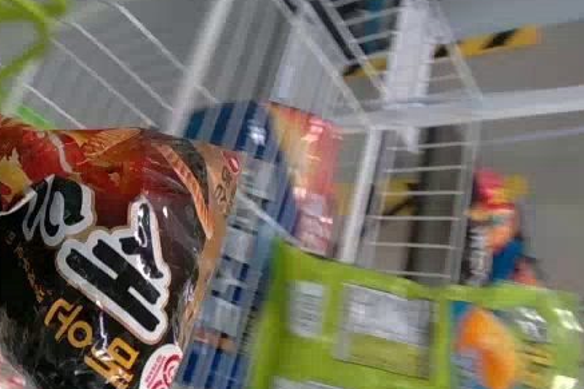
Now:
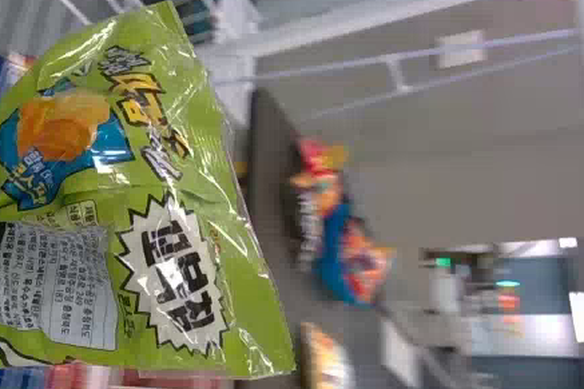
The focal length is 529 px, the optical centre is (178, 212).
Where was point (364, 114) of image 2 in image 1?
[552, 146]
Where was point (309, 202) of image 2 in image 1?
[480, 237]
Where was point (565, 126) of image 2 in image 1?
out of view
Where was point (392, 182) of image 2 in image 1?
[576, 223]
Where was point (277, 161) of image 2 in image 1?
[450, 190]
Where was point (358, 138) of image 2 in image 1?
[542, 172]
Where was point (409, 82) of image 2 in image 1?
out of view
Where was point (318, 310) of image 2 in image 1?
hidden
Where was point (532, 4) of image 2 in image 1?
out of view
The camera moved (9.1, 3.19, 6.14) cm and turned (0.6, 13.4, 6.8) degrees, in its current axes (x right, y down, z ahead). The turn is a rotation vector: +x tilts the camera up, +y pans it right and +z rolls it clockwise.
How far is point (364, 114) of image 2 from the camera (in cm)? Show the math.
Same point in image 1: (552, 146)
Lens distortion: too large to triangulate
Depth by eye ≈ 167.1 cm
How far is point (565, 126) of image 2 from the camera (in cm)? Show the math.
Same point in image 1: out of view, so can't triangulate
Depth by eye ≈ 140.2 cm
